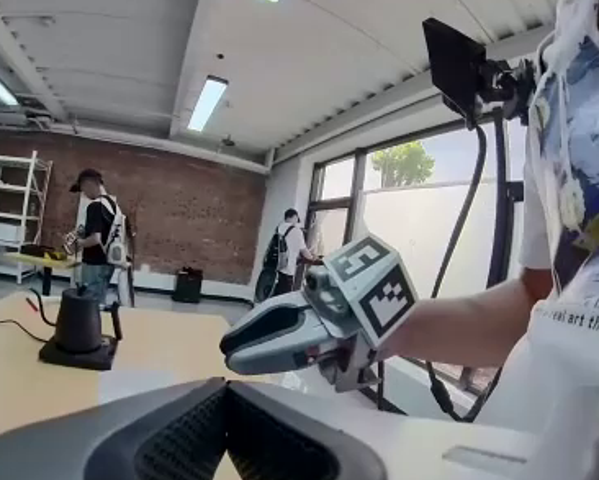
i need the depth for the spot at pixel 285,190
4.08 m.
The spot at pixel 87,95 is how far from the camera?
2.33 m.
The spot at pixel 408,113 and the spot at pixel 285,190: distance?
2.24 m.
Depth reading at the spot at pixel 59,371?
0.36 m.
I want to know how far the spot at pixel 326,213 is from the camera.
3.71 m.
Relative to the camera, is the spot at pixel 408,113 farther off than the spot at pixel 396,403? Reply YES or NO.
YES.
